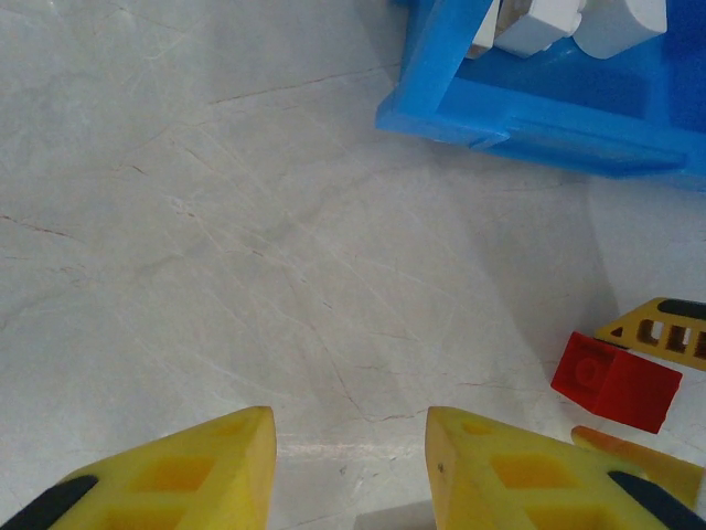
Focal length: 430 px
Q: For this image, determine the depth of point [600, 432]. Reply in plain English.
A: The distance between the lens and point [600, 432] is 8.6 inches.
Q: How far apart are point [439, 288] and point [600, 432] in real space, point to point? Reply in plain English.
A: The distance from point [439, 288] to point [600, 432] is 4.4 inches.
Q: Say the depth of point [525, 64]. Reply in plain English.
A: The z-distance from the camera to point [525, 64] is 7.8 inches.
Q: How far from point [423, 403] is point [613, 70]? Reply in plain English.
A: Between point [613, 70] and point [423, 403], the distance is 7.3 inches.
Q: Depth to point [344, 87], please. Reply in plain English.
A: The depth of point [344, 87] is 7.4 inches.
Q: Looking at this photo, would you say point [613, 70] is nearer to the camera than point [644, 130]?
A: No
